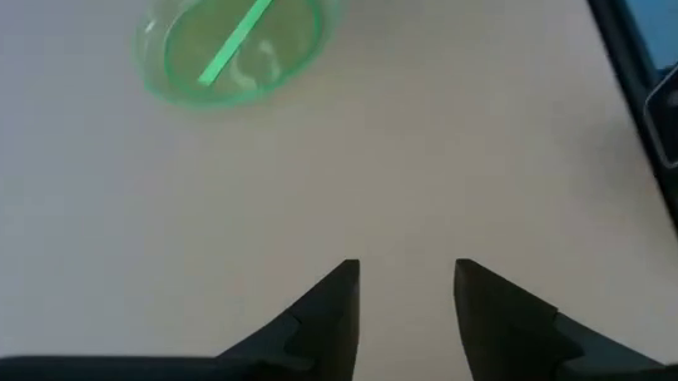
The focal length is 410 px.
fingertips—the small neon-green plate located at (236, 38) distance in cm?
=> 27.2 centimeters.
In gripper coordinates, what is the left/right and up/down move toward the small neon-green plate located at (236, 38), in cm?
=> Left by 11.2 centimeters, up by 7.0 centimeters.
